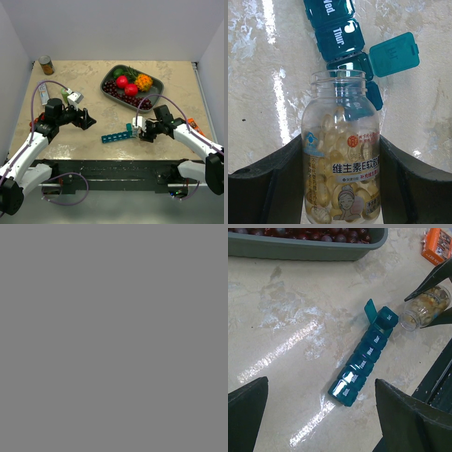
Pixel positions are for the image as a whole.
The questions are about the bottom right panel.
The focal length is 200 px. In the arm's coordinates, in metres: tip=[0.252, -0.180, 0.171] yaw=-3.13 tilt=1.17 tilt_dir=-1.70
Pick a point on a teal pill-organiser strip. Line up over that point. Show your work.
Teal pill-organiser strip: at (364, 363)
Where the gripper would land: (290, 398)
Gap right in the image: about 0.115 m
Gap up in the image: about 0.058 m
Image right, in the arm's axes = (cos(yaw), sin(yaw)) = (cos(-3.13), sin(-3.13)) = (-1.000, -0.012)
Image up, in the arm's axes = (-sin(yaw), cos(yaw)) = (0.012, -1.000)
Move = gap right * image right + gap up * image up = 0.115 * (-1.000, -0.012) + 0.058 * (0.012, -1.000) = (-0.114, -0.059) m
Target = tip + move = (0.252, -0.180) + (-0.114, -0.059) = (0.138, -0.239) m
Length of the move = sqrt((-0.114)^2 + (-0.059)^2) = 0.128 m
Lined up already (within 0.02 m)? 0.128 >= 0.02, so no
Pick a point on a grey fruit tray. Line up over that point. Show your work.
Grey fruit tray: at (292, 248)
Where the gripper would land: (290, 398)
Gap right in the image: about -0.019 m
Gap up in the image: about 0.223 m
Image right, in the arm's axes = (cos(yaw), sin(yaw)) = (cos(-3.13), sin(-3.13)) = (-1.000, -0.012)
Image up, in the arm's axes = (-sin(yaw), cos(yaw)) = (0.012, -1.000)
Move = gap right * image right + gap up * image up = -0.019 * (-1.000, -0.012) + 0.223 * (0.012, -1.000) = (0.022, -0.223) m
Target = tip + move = (0.252, -0.180) + (0.022, -0.223) = (0.274, -0.403) m
Length of the move = sqrt(0.022^2 + (-0.223)^2) = 0.224 m
Lined up already (within 0.02 m)? 0.224 >= 0.02, so no
